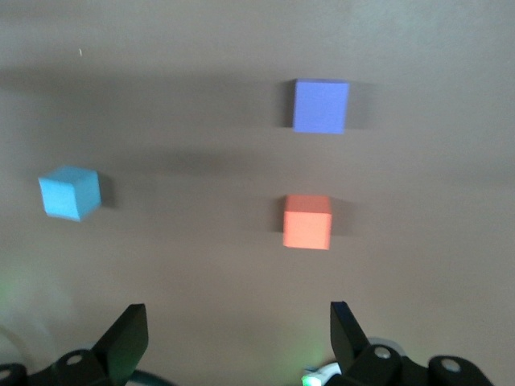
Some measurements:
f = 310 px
Input: whats the distance gripper tips -> the purple block at [319, 105]
(Unit: centimeters) No need to be exact. Write numbers in words.
Output: twenty-eight centimetres
Input: Are the jaws nearer the blue block at [72, 193] or the orange block at [307, 221]?
Output: the orange block
